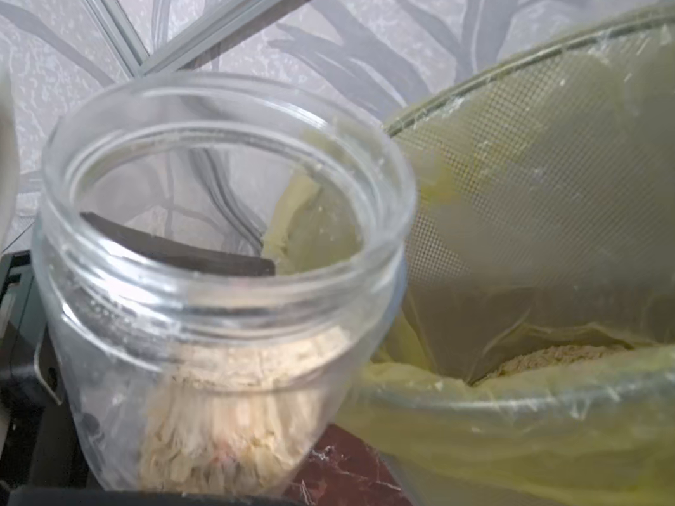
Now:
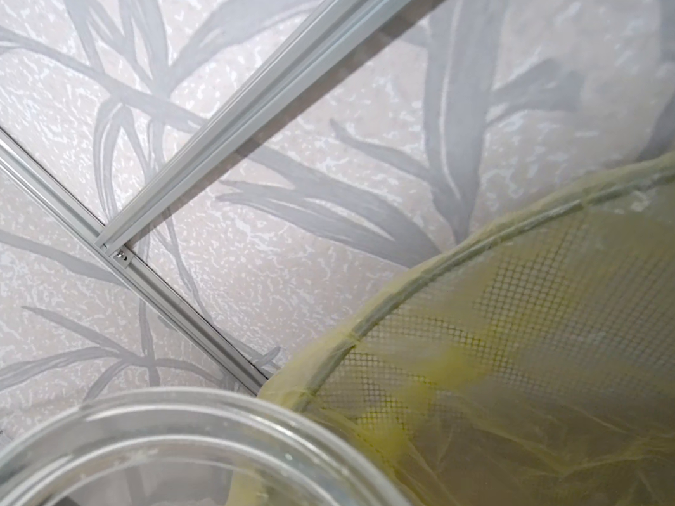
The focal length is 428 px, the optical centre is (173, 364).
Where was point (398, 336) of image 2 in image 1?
[407, 147]
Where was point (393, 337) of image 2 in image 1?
[404, 147]
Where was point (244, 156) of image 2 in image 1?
[306, 0]
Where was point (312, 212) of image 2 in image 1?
[351, 74]
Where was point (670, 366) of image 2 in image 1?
[579, 198]
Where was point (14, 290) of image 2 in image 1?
[55, 97]
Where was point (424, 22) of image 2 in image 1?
out of view
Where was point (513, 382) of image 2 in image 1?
[475, 206]
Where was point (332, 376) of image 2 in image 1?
hidden
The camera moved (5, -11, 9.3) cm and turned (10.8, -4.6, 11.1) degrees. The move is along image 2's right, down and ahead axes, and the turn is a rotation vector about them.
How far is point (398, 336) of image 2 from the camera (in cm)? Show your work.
Match in image 1: (407, 147)
Lens distortion: small, but non-square pixels can throw off triangulation
Depth by eye ≈ 24.0 cm
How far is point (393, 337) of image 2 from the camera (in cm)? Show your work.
Match in image 1: (404, 147)
Lens distortion: small, but non-square pixels can throw off triangulation
Depth by eye ≈ 24.1 cm
